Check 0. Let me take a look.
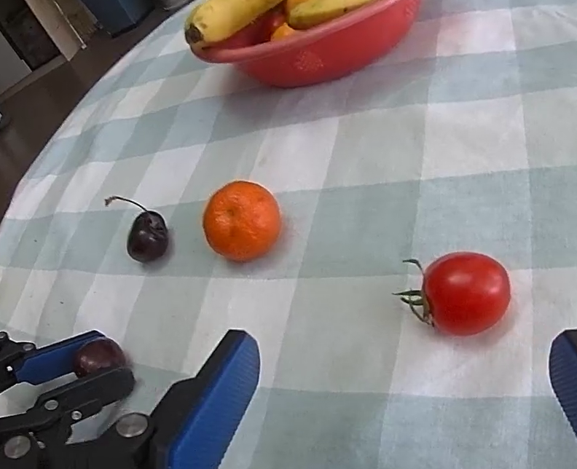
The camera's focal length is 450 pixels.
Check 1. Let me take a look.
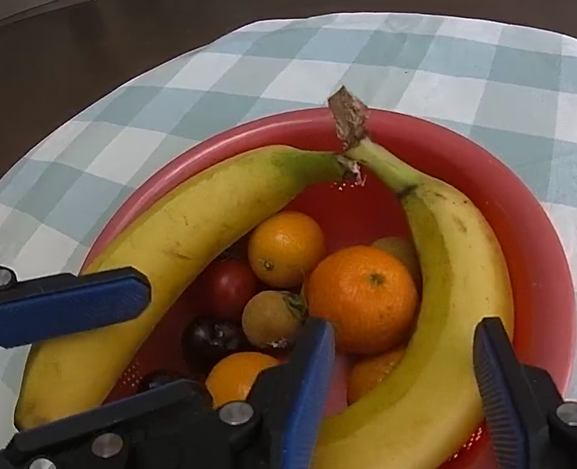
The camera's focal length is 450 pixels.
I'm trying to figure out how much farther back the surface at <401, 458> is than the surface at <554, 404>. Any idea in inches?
1.6 inches
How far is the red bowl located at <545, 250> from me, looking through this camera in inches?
5.2 inches
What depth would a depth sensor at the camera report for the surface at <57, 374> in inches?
4.9 inches
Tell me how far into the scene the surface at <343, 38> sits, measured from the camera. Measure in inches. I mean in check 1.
14.2 inches
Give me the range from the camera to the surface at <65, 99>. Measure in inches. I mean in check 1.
65.2 inches
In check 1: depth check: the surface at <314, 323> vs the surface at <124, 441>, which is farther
The surface at <314, 323>
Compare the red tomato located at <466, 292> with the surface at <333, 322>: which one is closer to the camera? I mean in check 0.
The red tomato located at <466, 292>
